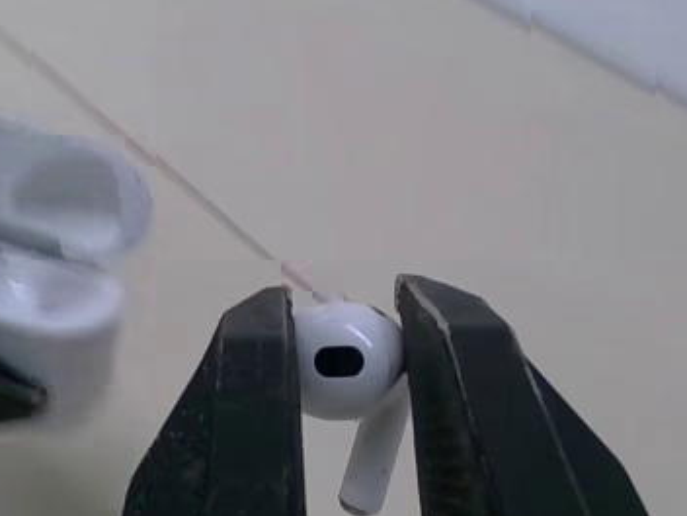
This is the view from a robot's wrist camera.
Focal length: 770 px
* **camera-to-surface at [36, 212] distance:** 13 centimetres
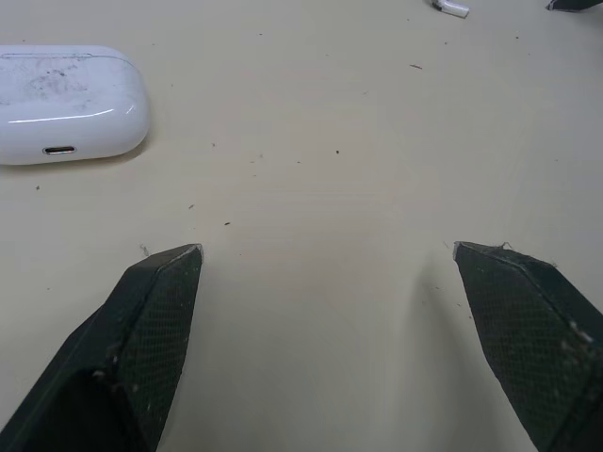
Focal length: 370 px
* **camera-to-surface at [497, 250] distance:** 9 centimetres
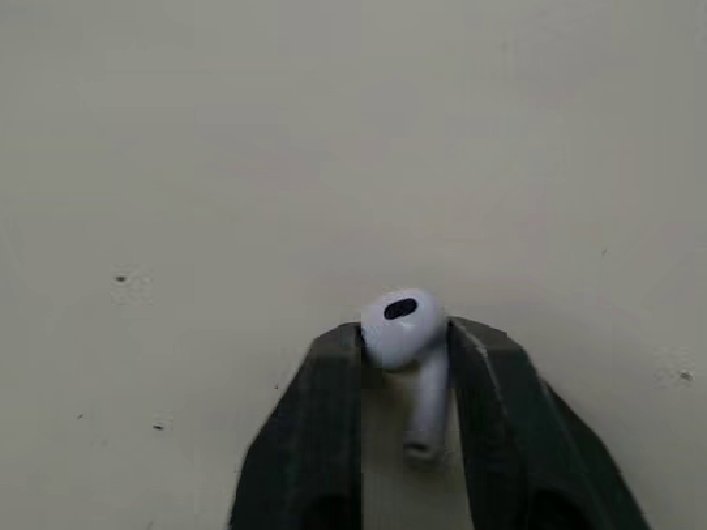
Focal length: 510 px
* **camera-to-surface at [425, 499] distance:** 9 centimetres
